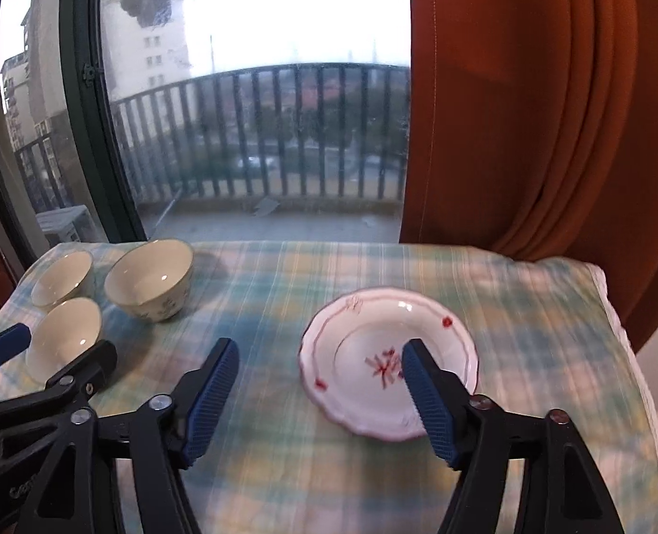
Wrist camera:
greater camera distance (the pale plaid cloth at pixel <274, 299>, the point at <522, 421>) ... The pale plaid cloth at pixel <274, 299>
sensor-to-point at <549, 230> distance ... 34.0 centimetres
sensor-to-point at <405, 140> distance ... 48.9 centimetres
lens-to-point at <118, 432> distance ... 6.1 centimetres
